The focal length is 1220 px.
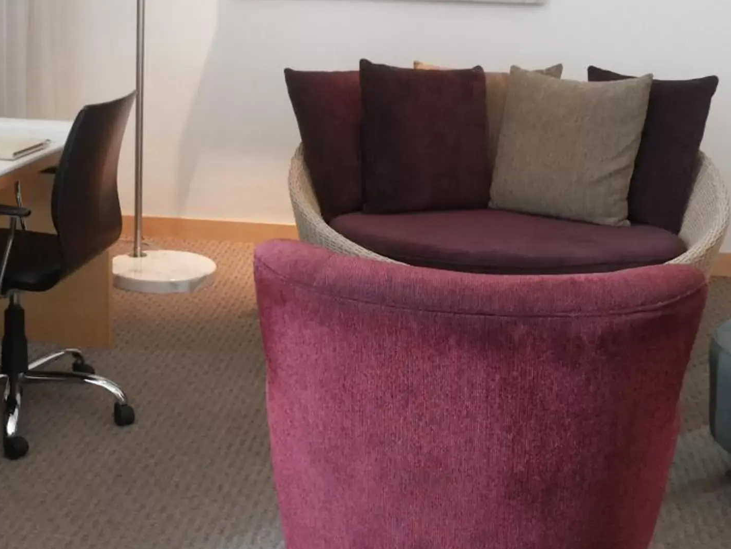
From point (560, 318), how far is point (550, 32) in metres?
3.28

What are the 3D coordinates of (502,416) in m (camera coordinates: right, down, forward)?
(0.20, 0.20, 1.81)

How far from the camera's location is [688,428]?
3.44 metres

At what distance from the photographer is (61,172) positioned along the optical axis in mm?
2869

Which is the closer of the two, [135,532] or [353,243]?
[135,532]

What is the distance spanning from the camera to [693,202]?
365cm

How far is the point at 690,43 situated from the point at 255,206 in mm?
1828

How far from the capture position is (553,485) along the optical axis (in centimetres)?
187

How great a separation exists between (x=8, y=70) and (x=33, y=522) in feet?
7.17

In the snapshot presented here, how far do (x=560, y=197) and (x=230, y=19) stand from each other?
5.84 feet

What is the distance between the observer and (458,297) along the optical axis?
1.73 m

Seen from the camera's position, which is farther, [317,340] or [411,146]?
[411,146]

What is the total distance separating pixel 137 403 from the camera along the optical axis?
131 inches

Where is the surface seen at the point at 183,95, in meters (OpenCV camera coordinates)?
(-0.75, -0.74, 4.93)

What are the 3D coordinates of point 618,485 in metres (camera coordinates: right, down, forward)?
(0.38, 0.32, 1.92)

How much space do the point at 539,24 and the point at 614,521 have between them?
10.4 feet

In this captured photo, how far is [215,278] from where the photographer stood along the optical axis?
4.53m

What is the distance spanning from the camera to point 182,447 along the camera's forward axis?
309 centimetres

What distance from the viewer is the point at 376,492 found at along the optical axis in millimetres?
1921

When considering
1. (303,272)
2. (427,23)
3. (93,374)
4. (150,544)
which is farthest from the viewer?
(427,23)

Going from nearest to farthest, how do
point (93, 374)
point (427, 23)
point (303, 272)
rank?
point (303, 272)
point (93, 374)
point (427, 23)

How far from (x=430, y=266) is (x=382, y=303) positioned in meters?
1.67

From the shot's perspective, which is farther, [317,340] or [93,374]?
[93,374]
